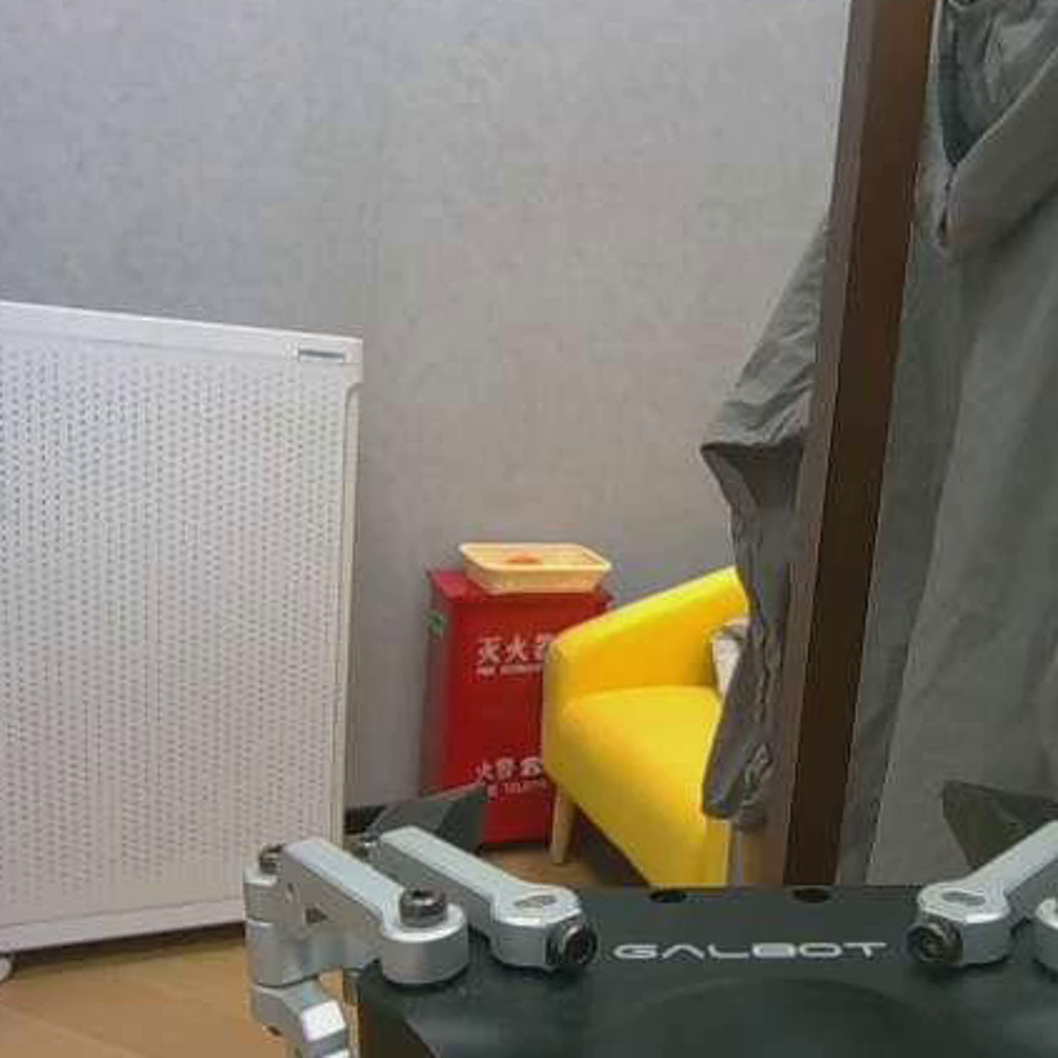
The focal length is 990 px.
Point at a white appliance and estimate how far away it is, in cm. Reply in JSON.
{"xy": [153, 468], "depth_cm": 152.7}
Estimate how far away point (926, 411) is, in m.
0.696
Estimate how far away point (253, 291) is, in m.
1.878
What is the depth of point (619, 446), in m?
2.272
